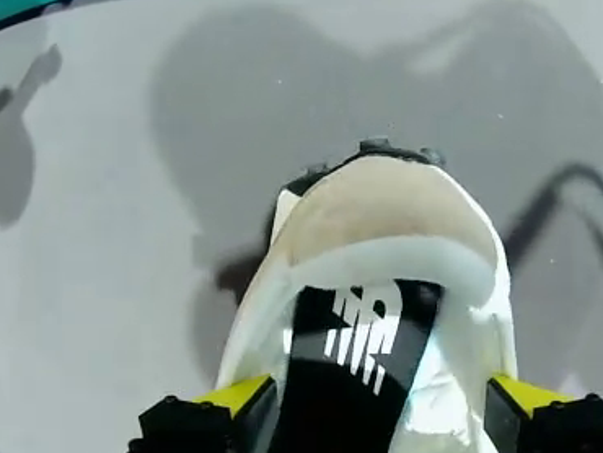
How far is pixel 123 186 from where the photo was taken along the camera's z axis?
188 mm

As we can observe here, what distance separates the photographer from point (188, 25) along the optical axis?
0.181m

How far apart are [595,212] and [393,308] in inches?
6.28

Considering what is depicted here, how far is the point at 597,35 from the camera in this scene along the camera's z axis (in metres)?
0.152

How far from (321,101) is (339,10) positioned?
0.060m

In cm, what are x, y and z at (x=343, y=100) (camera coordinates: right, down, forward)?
(1.9, -6.7, 17.4)

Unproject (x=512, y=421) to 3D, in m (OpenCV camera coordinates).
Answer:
(0.050, 0.048, 0.064)

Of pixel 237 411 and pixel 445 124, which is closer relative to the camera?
pixel 237 411

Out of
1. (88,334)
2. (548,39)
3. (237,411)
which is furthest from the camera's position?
(88,334)

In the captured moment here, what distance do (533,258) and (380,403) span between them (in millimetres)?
124

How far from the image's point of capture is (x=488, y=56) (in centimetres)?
16.4

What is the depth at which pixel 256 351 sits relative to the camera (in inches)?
3.93

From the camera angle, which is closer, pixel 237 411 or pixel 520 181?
pixel 237 411

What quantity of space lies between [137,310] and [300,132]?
0.139 m

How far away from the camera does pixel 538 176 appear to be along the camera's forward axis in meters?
0.164

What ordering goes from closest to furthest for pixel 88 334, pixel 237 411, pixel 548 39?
pixel 237 411 < pixel 548 39 < pixel 88 334

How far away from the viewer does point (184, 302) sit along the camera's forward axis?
0.186m

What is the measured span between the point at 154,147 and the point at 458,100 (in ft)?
0.565

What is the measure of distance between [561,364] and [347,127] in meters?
0.202

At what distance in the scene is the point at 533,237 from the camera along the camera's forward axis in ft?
0.543

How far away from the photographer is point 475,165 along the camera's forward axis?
0.168 metres

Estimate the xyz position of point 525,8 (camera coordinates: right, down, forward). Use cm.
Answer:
(13.4, -15.0, 15.9)
